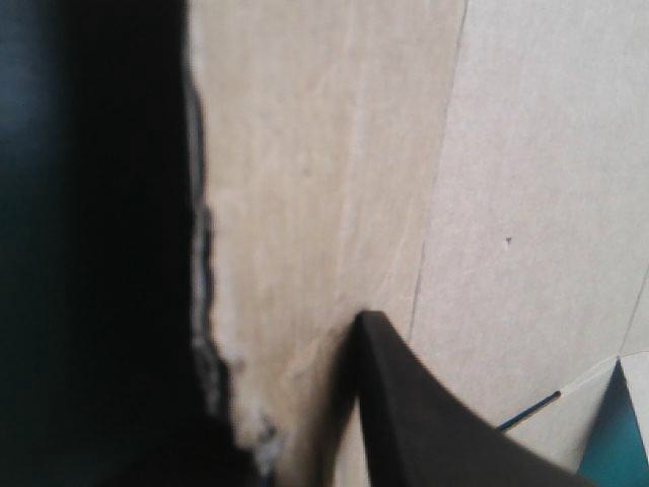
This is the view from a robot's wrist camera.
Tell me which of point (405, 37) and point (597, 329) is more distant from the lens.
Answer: point (597, 329)
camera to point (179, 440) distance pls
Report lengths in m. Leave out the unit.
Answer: 0.070
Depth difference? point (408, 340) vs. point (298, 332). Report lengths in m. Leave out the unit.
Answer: 0.053
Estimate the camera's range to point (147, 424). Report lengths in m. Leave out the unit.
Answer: 0.105
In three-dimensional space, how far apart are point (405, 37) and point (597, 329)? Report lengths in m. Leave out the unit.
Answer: 0.191
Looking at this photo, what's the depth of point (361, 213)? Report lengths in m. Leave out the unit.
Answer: 0.112
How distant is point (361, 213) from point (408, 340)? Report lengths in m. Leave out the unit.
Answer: 0.057
